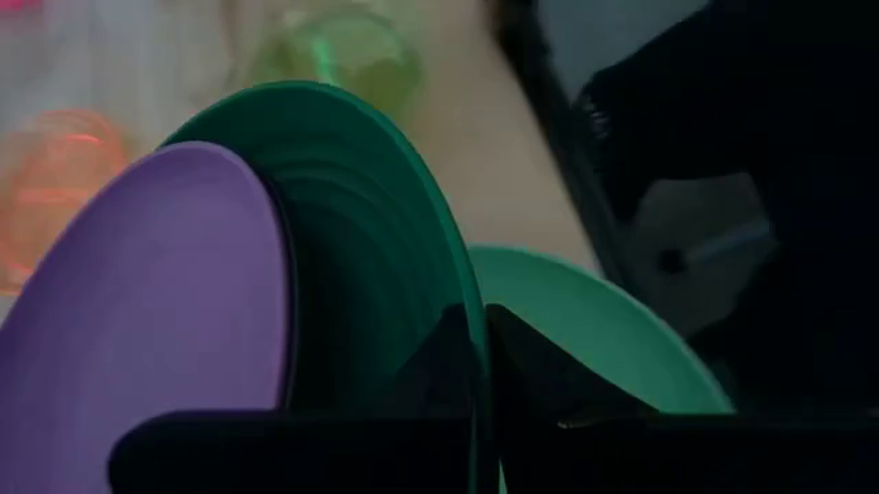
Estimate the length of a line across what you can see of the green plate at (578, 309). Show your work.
Actual size ≈ 14.9 cm
Edge pixels: (473, 246), (732, 409)
Size in the image = √((732 − 473)² + (409 − 246)²) = 306 px
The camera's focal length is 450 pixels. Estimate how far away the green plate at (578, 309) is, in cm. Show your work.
Depth = focal length × actual size / size in the image = 450 × 14.9 / 306 = 21.9 cm
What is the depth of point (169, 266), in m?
0.162
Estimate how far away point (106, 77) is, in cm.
40.1
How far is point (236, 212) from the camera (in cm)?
14.5
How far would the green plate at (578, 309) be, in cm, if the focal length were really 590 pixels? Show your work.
Depth = focal length × actual size / size in the image = 590 × 14.9 / 306 = 28.7 cm
